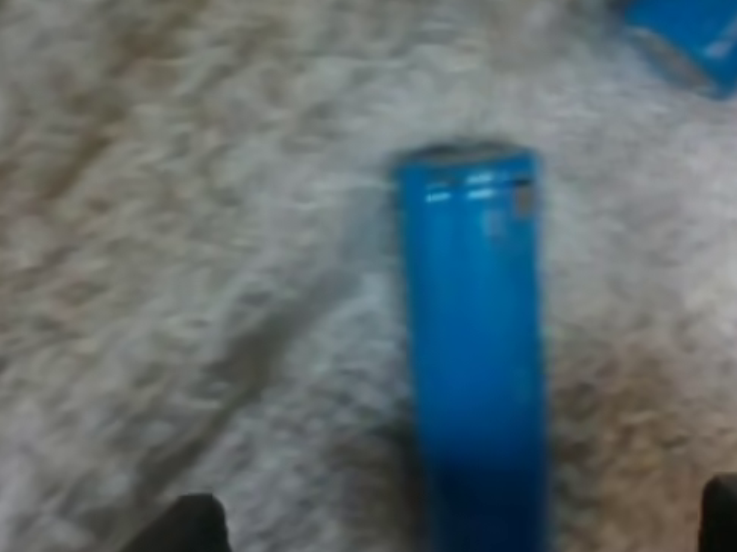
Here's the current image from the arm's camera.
<question>How much distance separates the camera from the blue cylinder at 475,388? Tell me briefly.</question>
<answer>11.7 centimetres or so.</answer>
<question>Measure point 354,244 to the blue cylinder at 475,388, straight line. Tell me briefly.</question>
<answer>Just about 2.6 centimetres.</answer>
<question>How far from the camera would you say point 285,56 is? Tell me briefly.</question>
<answer>Roughly 12.1 centimetres.</answer>
<question>camera to point 354,244 distance pls
Tell me briefly.</question>
<answer>Looks like 12.7 centimetres.</answer>
